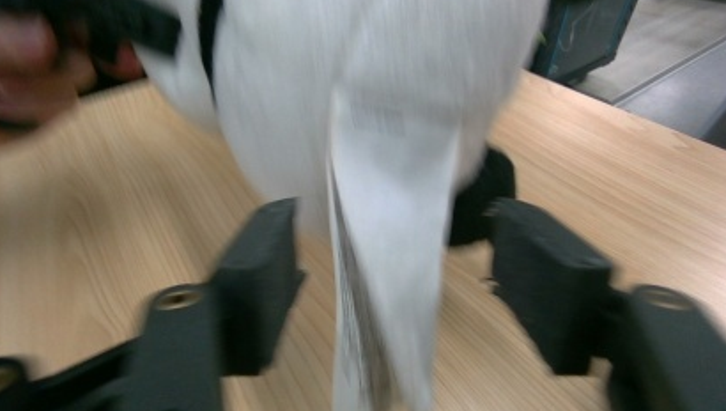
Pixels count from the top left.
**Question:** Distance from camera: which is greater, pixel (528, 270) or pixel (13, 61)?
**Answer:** pixel (13, 61)

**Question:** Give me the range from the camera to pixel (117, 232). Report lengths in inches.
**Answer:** 11.2 inches

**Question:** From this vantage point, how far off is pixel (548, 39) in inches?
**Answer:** 53.7 inches

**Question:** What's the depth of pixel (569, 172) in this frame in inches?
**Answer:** 12.2 inches

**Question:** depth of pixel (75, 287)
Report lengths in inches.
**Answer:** 9.9 inches

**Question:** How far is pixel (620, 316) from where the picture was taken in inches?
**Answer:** 2.6 inches

